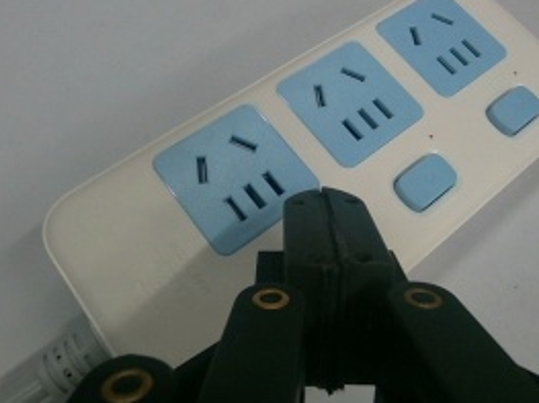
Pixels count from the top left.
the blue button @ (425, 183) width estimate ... 1 cm
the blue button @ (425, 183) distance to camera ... 13 cm
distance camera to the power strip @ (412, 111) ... 14 cm
